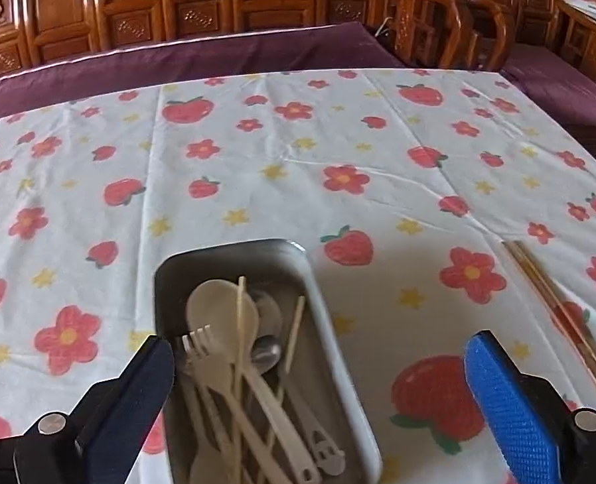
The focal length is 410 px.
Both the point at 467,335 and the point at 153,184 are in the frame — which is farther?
the point at 153,184

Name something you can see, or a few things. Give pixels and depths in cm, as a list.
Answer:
- metal tray (328, 385): 29.7 cm
- fork (199, 348): 27.9 cm
- white cloth (255, 149): 50.7 cm
- wooden armchair (554, 30): 124.1 cm

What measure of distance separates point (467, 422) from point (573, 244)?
272 millimetres

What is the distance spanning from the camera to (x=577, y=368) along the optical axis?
29.6 cm

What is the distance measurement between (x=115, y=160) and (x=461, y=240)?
1.421 feet

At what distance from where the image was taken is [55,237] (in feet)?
1.293

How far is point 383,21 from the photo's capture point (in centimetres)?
111.6

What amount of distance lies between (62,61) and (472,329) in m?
1.306

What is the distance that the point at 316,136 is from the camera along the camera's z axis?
1.737 feet

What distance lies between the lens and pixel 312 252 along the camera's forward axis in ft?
1.278

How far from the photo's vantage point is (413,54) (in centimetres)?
97.9

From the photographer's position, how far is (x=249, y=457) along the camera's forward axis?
243 millimetres

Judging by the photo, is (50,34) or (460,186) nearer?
(460,186)

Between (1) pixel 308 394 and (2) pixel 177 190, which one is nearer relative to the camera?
(1) pixel 308 394

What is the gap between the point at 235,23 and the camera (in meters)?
1.143

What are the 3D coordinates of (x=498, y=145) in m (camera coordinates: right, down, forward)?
(0.294, -0.141, 0.538)

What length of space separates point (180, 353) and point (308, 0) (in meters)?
1.206

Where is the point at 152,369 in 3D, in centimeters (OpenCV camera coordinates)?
(-4.0, 3.5, 10.2)
